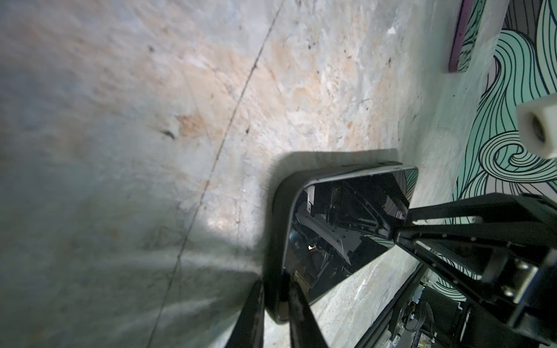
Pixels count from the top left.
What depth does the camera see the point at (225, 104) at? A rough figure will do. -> 7 centimetres.
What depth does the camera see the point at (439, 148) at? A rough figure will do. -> 29 centimetres.
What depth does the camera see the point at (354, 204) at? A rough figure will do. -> 12 centimetres.
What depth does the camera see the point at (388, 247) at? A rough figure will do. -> 18 centimetres.
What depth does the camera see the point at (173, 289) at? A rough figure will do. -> 7 centimetres.
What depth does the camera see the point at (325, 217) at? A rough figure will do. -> 10 centimetres.
